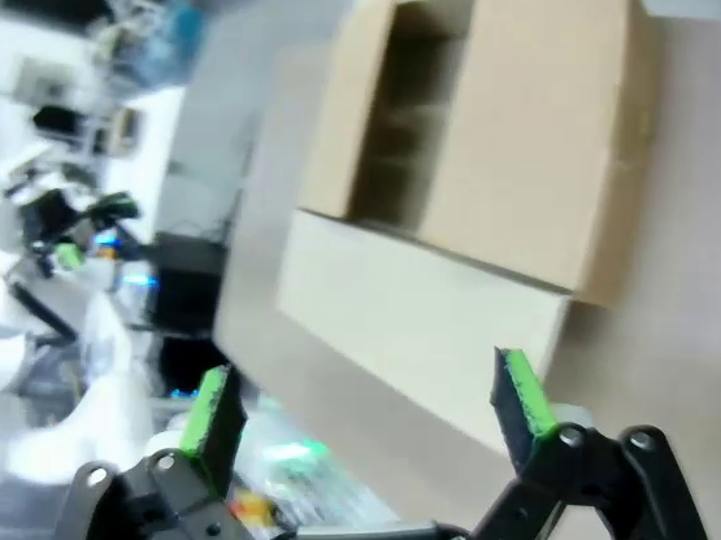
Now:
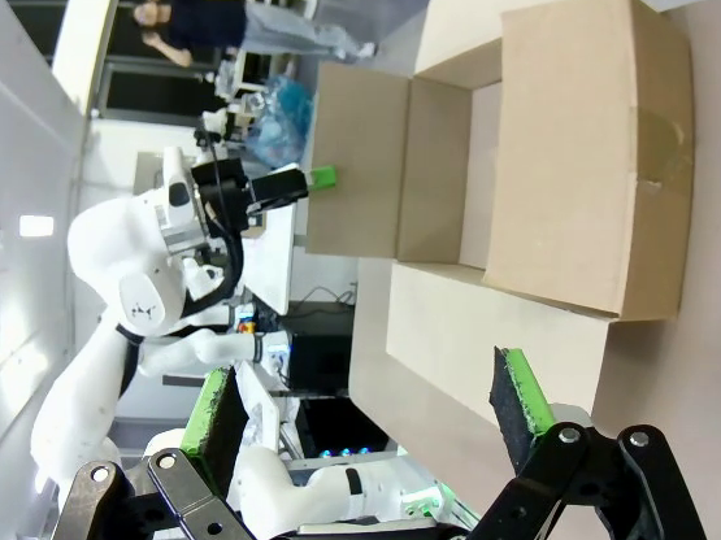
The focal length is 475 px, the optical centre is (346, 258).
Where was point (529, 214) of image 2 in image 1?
[479, 172]
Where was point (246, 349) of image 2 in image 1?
[103, 277]
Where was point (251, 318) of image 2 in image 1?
[111, 244]
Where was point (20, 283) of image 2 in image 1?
out of view
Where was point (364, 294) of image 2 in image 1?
[246, 232]
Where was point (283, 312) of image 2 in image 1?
[148, 241]
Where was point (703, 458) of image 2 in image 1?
hidden
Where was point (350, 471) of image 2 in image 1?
hidden
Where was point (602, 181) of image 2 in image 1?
[569, 152]
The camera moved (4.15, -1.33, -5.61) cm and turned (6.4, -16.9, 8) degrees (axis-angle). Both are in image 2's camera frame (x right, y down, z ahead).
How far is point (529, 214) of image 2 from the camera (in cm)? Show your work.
In image 1: (479, 172)
Lens distortion: too large to triangulate
Depth: about 36.3 cm
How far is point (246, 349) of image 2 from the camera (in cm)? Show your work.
In image 1: (103, 277)
Lens distortion: too large to triangulate
Depth: about 192.1 cm
